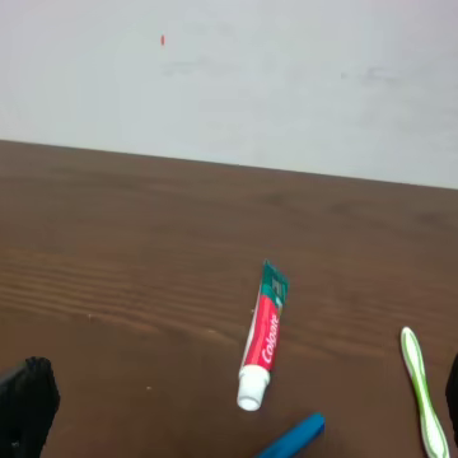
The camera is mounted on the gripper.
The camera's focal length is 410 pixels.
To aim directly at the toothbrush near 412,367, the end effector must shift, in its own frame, down.
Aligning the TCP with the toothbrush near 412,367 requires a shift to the right.
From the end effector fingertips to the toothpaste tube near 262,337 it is 21 cm.
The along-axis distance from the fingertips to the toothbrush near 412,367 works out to 16 cm.
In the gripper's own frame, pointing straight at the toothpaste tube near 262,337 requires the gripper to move down.
